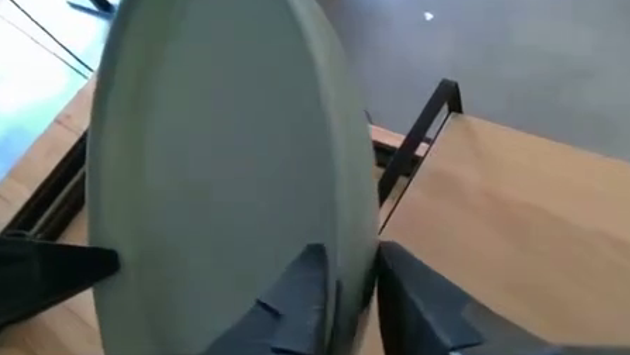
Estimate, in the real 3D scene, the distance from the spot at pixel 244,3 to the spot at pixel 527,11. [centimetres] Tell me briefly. Just about 177.6 cm.
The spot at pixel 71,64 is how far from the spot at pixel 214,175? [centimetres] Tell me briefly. ~251.0 cm
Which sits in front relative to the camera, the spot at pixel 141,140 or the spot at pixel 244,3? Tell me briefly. The spot at pixel 244,3, I think.
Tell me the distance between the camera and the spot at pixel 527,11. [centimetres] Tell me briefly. Maybe 164.3 cm.
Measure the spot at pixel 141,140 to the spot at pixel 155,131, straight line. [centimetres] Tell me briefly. The distance is about 1.3 cm.
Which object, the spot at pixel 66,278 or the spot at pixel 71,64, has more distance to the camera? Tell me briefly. The more distant is the spot at pixel 71,64.
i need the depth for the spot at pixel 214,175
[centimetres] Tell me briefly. 16.9 cm.
